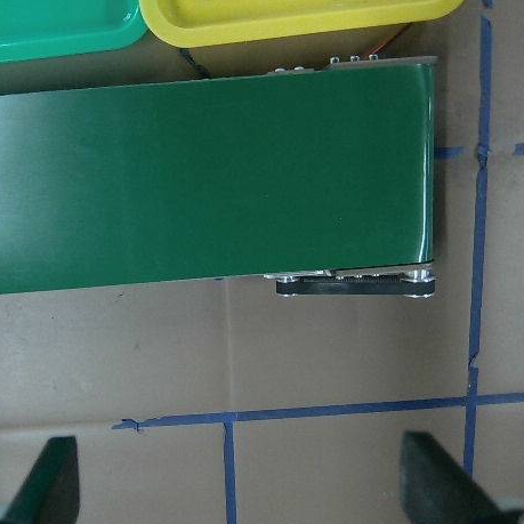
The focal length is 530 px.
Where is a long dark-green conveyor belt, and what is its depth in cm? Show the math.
Location: (292, 177)
Endpoints: (130, 85), (133, 282)
Apparent span = sqrt((133 - 130)^2 + (282 - 85)^2) = 197 px
Real span: about 14.7 cm
Depth = focal length * real span / apparent span = 530 * 14.7 / 197 = 39.5 cm
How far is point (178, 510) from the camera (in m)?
0.533
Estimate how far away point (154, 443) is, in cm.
51.8
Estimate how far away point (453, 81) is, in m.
0.451
